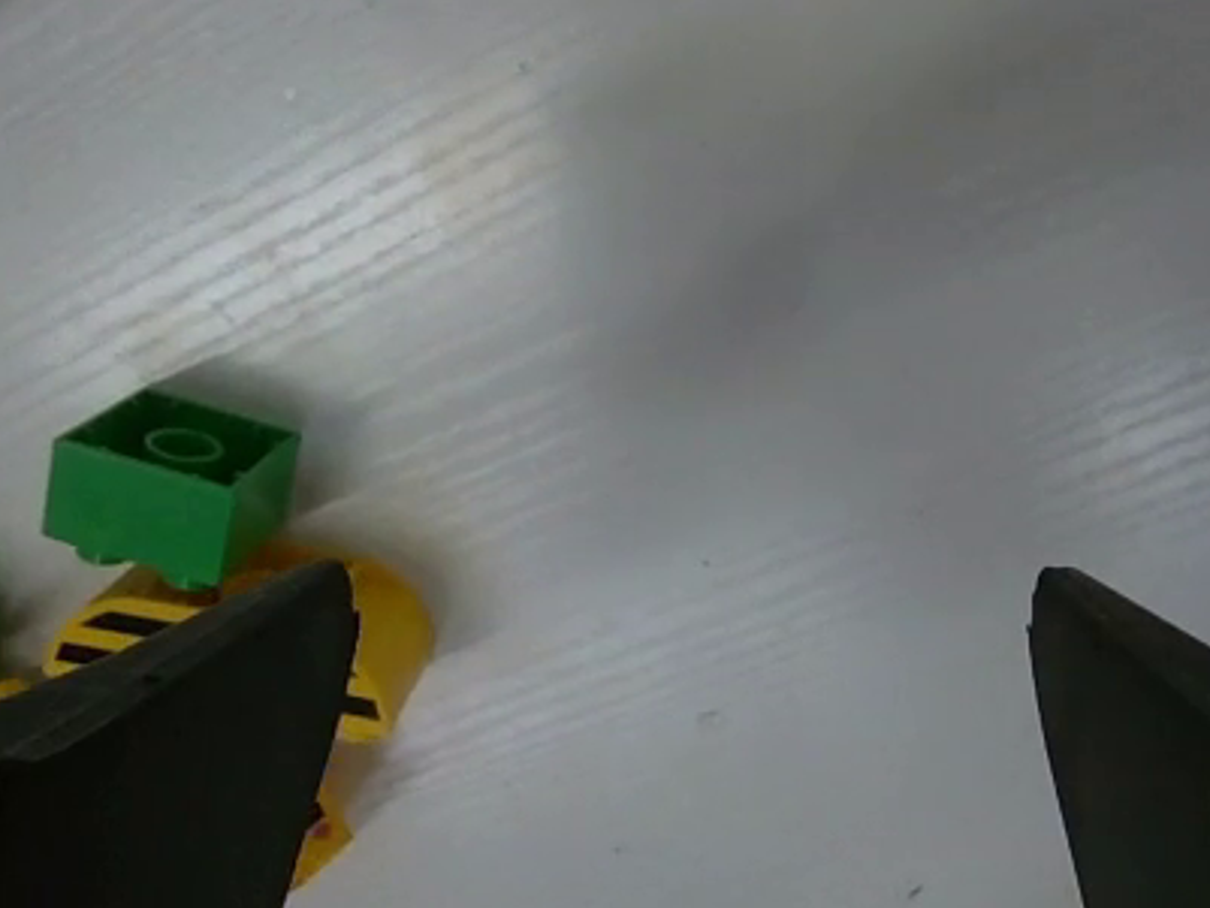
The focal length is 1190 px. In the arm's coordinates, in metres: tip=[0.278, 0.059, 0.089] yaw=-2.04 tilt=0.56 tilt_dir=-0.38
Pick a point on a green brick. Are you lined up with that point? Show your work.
Green brick: at (173, 481)
Going straight down, the gripper lands at: (729, 414)
Gap right in the image ≈ -0.092 m
Gap up in the image ≈ -0.003 m
Image right, in the arm's axes = (cos(yaw), sin(yaw)) = (cos(-2.04), sin(-2.04)) = (-0.452, -0.892)
Image up, in the arm's axes = (-sin(yaw), cos(yaw)) = (0.892, -0.452)
Move = gap right * image right + gap up * image up = -0.092 * (-0.452, -0.892) + (-0.003) * (0.892, -0.452) = (0.039, 0.083) m
Target = tip + move = (0.278, 0.059) + (0.039, 0.083) = (0.317, 0.142) m
Distance to move = sqrt(0.039^2 + 0.083^2) = 0.092 m
Lined up (within 0.02 m)? 0.092 >= 0.02, so no
